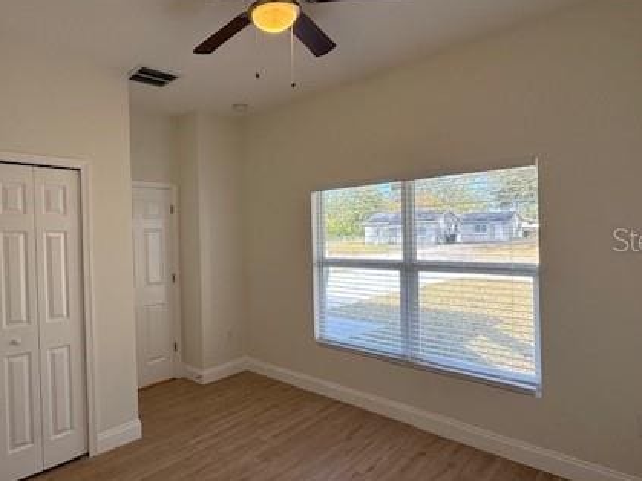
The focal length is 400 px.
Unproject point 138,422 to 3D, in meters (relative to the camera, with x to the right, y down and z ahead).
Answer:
(-1.38, 1.36, 2.84)

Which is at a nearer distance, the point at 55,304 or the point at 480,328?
the point at 55,304

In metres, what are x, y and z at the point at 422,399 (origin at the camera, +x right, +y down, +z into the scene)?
(0.72, 1.19, 3.15)

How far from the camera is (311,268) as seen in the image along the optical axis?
3783mm

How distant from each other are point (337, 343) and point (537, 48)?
259 centimetres

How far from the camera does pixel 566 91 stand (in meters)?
2.56

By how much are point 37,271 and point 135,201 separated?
5.13ft

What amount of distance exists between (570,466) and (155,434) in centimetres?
272

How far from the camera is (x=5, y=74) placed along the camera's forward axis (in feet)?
7.17

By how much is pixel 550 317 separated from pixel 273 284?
7.82ft

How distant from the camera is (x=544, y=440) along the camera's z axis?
268cm

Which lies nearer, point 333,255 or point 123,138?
point 123,138

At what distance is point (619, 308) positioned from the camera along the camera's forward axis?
8.06 ft

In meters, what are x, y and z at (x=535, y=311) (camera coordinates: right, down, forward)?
(1.29, 0.44, 2.70)

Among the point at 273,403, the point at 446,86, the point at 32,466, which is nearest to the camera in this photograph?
the point at 32,466

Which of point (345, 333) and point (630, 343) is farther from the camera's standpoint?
point (345, 333)

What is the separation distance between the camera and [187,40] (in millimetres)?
2447

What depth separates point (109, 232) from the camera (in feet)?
8.87

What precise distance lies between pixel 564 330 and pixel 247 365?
9.70 feet

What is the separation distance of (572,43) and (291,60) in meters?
1.69

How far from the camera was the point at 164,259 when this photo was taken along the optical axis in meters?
4.03

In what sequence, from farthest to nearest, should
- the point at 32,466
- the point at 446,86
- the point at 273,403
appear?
1. the point at 273,403
2. the point at 446,86
3. the point at 32,466

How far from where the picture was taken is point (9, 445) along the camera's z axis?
2.20 m
